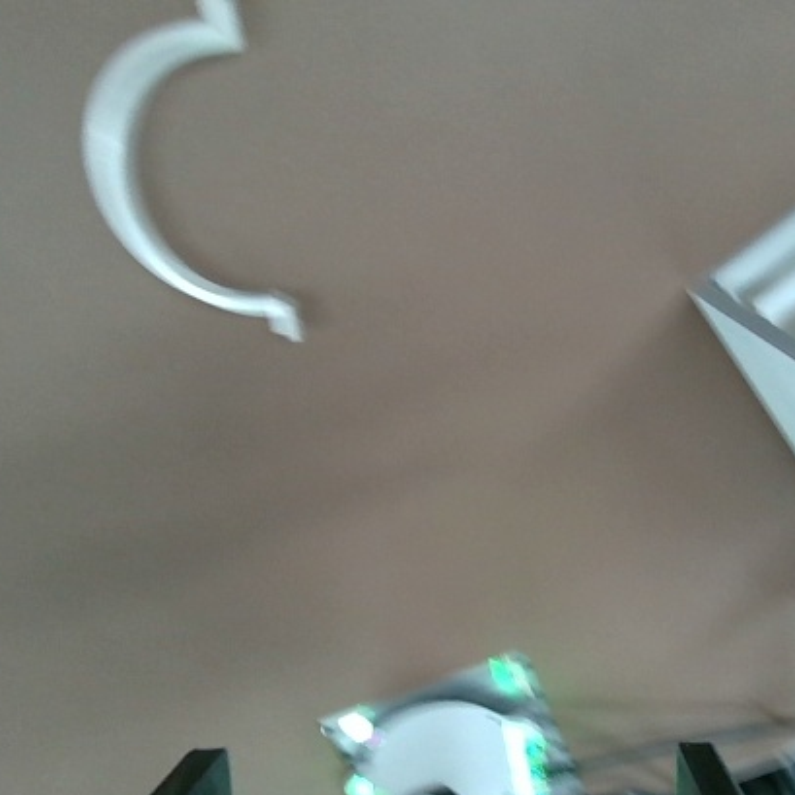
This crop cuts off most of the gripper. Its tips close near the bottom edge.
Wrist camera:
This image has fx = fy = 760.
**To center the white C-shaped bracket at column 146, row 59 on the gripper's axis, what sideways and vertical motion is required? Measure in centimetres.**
left: 19.4 cm / up: 27.5 cm

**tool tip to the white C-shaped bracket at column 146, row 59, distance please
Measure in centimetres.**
about 44.1 cm

